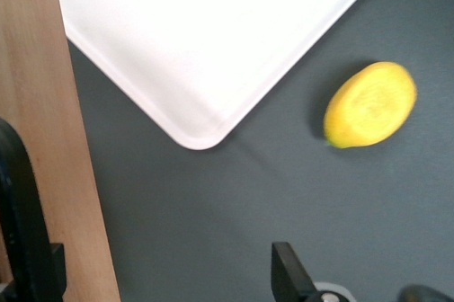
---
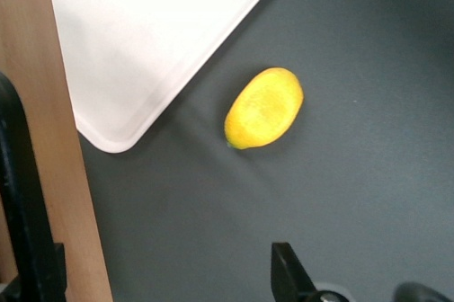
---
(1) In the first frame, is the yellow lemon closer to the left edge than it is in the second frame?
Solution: no
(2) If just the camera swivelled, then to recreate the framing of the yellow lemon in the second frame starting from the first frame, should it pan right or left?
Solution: right
